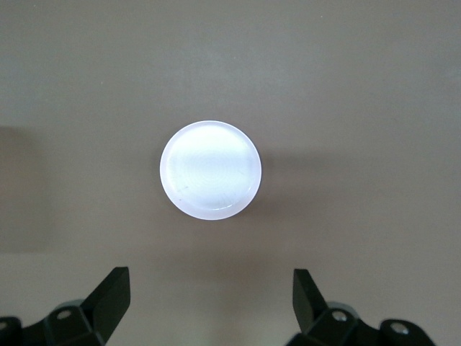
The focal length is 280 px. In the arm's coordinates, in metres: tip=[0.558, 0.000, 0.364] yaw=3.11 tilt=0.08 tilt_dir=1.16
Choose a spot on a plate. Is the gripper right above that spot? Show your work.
Plate: at (209, 170)
Spot straight below the gripper: (230, 169)
Error right in the image ≈ -0.038 m
Error up in the image ≈ -0.002 m
Image right, in the arm's axes = (cos(yaw), sin(yaw)) = (cos(3.11), sin(3.11)) = (-1.000, 0.032)
Image up, in the arm's axes = (-sin(yaw), cos(yaw)) = (-0.032, -1.000)
Move = error right × image right + error up × image up = -0.038 × (-1.000, 0.032) + (-0.002) × (-0.032, -1.000) = (0.038, 0.001) m
Target = tip + move = (0.558, 0.000) + (0.038, 0.001) = (0.596, 0.001) m
Distance to move = √(0.038² + 0.001²) = 0.038 m
Lined up (within 0.02 m)? 0.038 ≥ 0.02, so no
